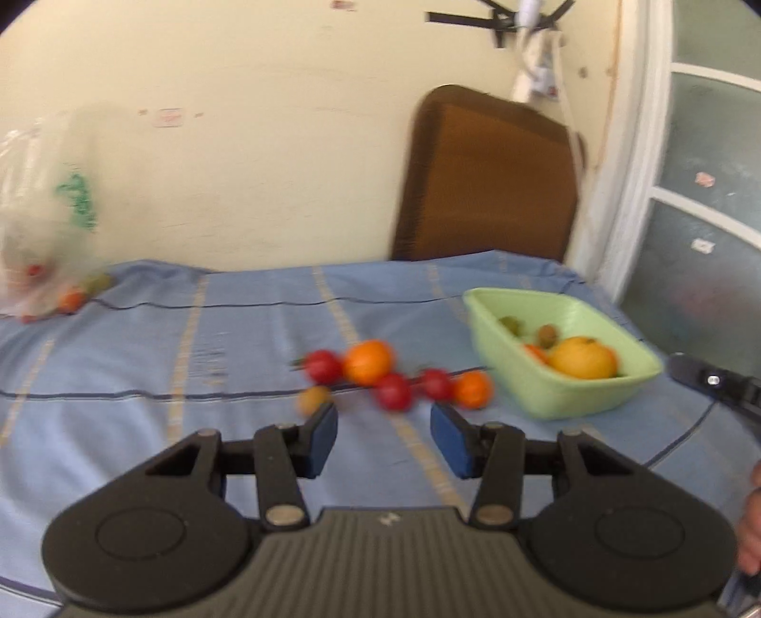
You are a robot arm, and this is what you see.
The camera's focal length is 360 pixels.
Prompt: If the arm reached for the image centre instead of the light green basket @ (545, 393), which way would it be off from the light green basket @ (545, 393), right or left?
Response: Left.

Prompt: A puck slides from the light green basket @ (545, 393) horizontally toward the right border of the image. Will it go over the image's central vertical line?
Response: No.

